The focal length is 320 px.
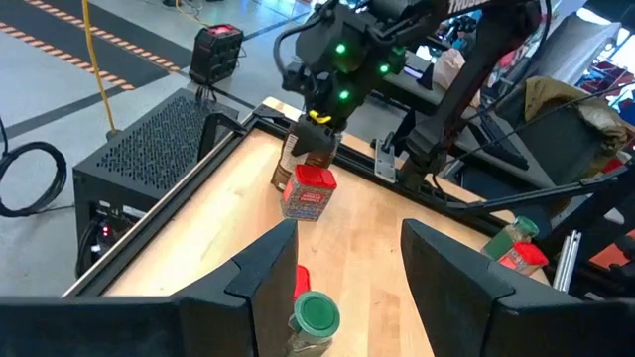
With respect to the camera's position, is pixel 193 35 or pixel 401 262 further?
pixel 193 35

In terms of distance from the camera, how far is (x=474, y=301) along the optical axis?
0.065 metres

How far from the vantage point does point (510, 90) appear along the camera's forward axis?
69.06 inches

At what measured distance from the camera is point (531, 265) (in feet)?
1.889

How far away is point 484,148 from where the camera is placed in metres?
1.004

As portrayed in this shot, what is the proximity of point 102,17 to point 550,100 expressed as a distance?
358.7 centimetres

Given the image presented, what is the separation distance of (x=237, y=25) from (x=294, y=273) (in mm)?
4555

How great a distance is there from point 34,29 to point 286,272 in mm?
3202

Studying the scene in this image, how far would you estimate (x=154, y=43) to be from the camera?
2.899 metres

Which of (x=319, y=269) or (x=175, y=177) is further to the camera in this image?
(x=175, y=177)

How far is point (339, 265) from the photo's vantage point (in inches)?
19.32

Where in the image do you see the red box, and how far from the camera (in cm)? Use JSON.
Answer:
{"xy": [309, 193], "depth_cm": 50.5}

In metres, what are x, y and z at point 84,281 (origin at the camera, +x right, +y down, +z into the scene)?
(-0.231, 0.097, 0.312)

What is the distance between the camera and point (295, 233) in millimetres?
98

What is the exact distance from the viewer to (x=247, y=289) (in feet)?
0.204

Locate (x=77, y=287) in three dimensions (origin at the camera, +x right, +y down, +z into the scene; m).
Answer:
(-0.233, 0.101, 0.305)

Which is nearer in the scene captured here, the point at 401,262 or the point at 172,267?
the point at 172,267

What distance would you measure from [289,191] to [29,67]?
92.73 inches
